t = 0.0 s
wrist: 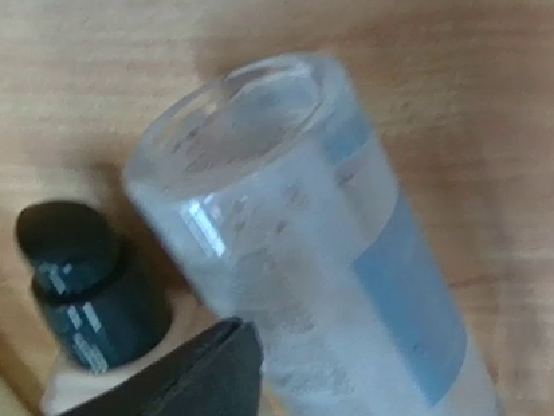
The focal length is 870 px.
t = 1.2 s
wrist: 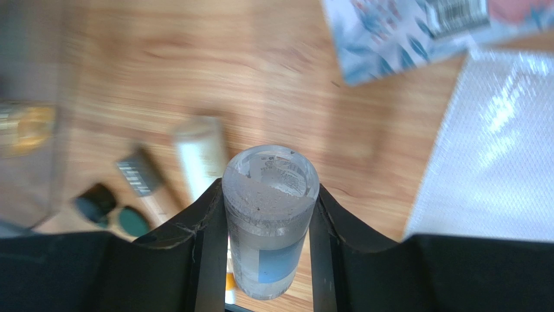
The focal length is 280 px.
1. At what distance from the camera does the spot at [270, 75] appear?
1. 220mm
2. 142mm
1.
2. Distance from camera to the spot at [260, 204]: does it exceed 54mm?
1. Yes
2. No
1.
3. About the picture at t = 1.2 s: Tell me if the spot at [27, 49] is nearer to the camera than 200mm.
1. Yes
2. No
2.
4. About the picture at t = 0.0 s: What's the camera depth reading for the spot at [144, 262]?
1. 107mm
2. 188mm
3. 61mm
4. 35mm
2.
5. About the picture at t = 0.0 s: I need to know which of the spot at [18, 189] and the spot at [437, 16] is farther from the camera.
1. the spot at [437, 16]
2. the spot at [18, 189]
2.
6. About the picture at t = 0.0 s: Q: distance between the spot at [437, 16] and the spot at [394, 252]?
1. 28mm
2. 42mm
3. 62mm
2.
